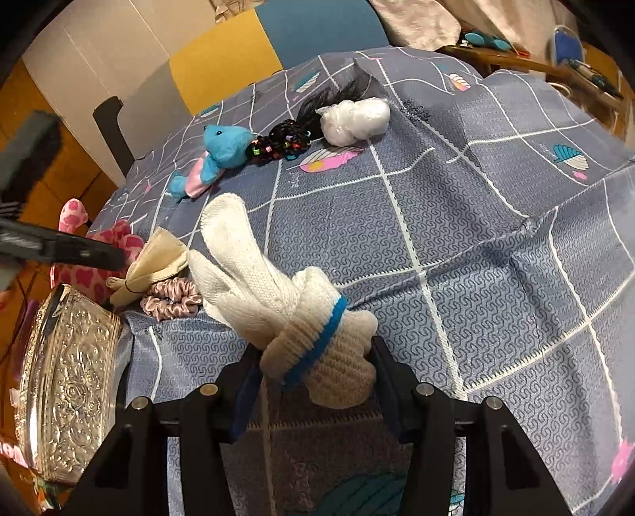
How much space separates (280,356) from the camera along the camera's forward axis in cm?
8.7

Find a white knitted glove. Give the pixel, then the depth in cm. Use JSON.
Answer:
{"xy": [294, 314], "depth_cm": 9.1}

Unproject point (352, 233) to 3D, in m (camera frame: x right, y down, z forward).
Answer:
(0.026, -0.031, 0.167)

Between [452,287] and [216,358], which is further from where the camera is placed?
[216,358]

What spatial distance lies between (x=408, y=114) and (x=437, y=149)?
0.262ft

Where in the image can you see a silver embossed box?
(68, 381)

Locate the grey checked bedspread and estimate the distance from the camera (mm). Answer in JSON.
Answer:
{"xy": [457, 222], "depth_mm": 139}

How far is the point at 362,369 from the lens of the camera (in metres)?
0.09

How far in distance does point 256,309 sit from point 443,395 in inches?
3.03

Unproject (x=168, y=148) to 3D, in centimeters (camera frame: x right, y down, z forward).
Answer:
(-42.7, -37.5, 53.9)

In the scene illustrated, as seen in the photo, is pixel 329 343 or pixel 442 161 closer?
pixel 329 343

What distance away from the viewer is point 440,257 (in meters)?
0.13

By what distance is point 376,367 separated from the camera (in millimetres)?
90

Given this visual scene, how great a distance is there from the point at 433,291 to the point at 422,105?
0.25 m

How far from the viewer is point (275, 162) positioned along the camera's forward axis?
0.27m

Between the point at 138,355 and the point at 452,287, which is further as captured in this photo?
the point at 138,355

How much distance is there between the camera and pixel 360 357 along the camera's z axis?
0.09 m

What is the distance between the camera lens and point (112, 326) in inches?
6.42

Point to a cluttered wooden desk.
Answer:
(536,68)

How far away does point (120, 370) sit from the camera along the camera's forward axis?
15.7cm
